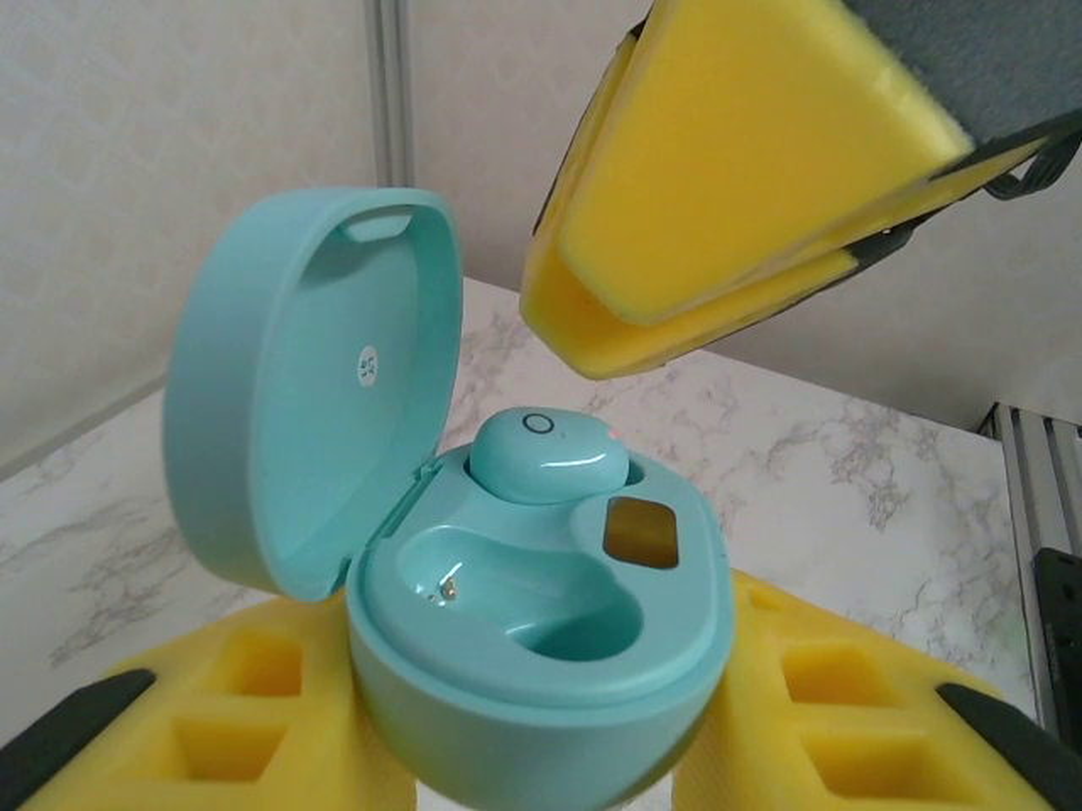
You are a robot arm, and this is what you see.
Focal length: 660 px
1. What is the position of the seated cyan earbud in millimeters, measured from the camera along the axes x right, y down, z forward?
0, 7, 87
